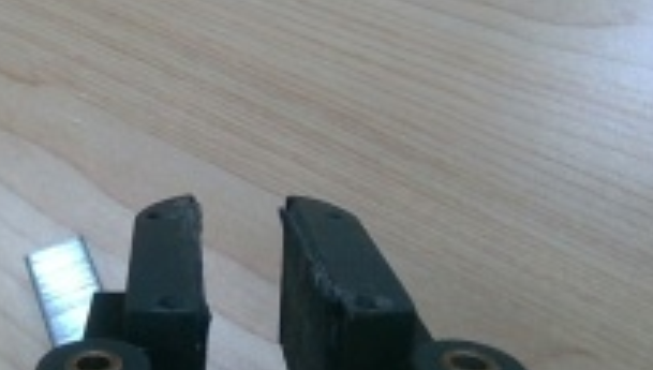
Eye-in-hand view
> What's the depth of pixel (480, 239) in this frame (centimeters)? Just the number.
15.5
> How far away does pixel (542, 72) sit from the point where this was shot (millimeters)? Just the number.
184
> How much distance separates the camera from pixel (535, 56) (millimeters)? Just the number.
187
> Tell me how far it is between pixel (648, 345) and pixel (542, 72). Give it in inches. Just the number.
2.8
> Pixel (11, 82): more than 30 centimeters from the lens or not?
No
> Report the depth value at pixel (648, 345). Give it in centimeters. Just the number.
14.4
